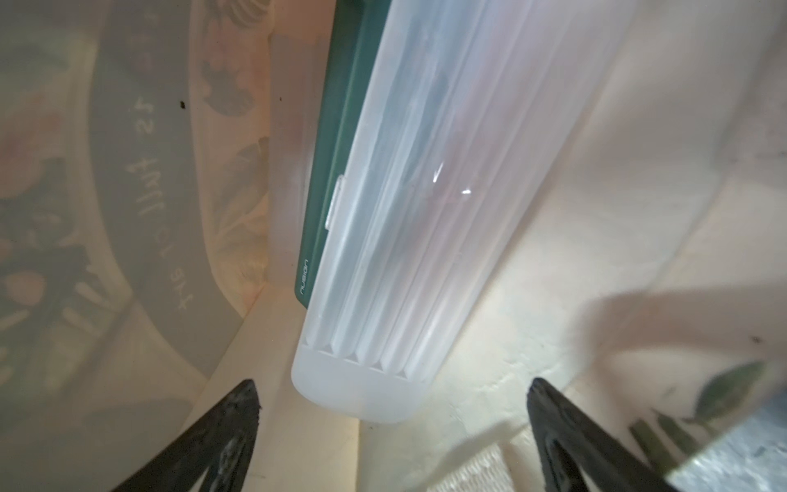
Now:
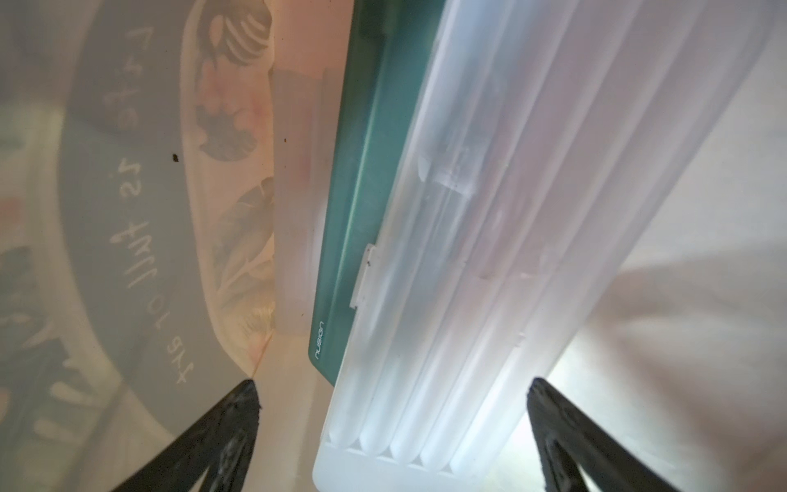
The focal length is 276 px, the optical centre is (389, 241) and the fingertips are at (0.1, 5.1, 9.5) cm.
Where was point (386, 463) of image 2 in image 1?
[351, 364]
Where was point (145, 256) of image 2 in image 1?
[154, 189]
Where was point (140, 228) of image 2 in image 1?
[151, 163]
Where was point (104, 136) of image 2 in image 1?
[127, 74]
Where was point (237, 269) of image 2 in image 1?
[234, 219]
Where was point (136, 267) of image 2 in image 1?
[146, 198]
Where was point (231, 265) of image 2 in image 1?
[229, 213]
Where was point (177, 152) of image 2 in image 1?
[184, 100]
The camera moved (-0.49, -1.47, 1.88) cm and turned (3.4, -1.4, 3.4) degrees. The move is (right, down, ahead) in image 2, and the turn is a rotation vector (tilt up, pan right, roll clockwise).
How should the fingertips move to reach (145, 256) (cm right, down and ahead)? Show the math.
Match in image 1: (154, 189)
Lens distortion: small, but non-square pixels can throw off triangulation
Depth by eye ~ 12.2 cm
Right of the camera = (x - centre x) * depth / focal length = (145 - 389) * 12.2 / 276 = -10.8 cm
Down from the camera = (y - centre y) * depth / focal length = (256 - 241) * 12.2 / 276 = 0.7 cm
Offset = (right, down, depth) - fingertips = (-10.8, 0.7, 12.2) - (0.1, 5.1, 9.5) = (-10.9, -4.4, 2.7) cm
Between the fingers? no
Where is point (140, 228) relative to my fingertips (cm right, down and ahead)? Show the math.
Match in image 1: (151, 163)
Lens distortion: small, but non-square pixels can throw off triangulation
Depth by eye ~ 11.7 cm
Right of the camera = (x - centre x) * depth / focal length = (140 - 389) * 11.7 / 276 = -10.6 cm
Down from the camera = (y - centre y) * depth / focal length = (228 - 241) * 11.7 / 276 = -0.6 cm
Offset = (right, down, depth) - fingertips = (-10.6, -0.6, 11.7) - (0.1, 5.1, 9.5) = (-10.7, -5.7, 2.2) cm
Between the fingers? no
